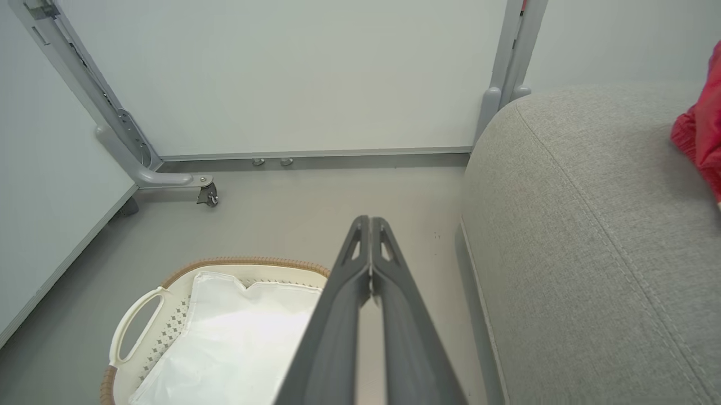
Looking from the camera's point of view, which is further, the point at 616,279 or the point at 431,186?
the point at 431,186

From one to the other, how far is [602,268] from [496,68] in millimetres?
537

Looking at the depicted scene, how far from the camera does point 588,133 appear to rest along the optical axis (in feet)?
0.94

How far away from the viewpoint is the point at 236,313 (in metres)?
0.47

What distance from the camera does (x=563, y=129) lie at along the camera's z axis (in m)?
0.31

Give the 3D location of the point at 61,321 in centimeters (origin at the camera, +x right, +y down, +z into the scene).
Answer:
(-63.7, 25.6, 55.2)

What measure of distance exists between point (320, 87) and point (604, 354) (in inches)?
25.92

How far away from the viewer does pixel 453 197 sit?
712mm

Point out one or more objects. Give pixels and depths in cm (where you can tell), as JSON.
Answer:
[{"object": "basket", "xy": [237, 262], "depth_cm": 44.7}, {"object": "seat", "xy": [586, 237], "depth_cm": 22.8}, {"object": "clothing", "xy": [701, 144]}]

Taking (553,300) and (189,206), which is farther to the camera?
(189,206)

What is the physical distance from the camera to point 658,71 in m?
0.57

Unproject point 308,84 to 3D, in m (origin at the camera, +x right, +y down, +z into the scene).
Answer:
(-0.123, -0.277, 0.653)

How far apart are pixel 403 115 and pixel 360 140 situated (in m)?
0.13

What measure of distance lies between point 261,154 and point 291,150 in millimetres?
97

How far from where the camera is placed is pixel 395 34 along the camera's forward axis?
56.9cm

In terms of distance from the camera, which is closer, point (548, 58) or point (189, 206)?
point (548, 58)

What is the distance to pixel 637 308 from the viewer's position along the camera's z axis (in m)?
0.18

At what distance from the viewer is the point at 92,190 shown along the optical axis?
2.024ft
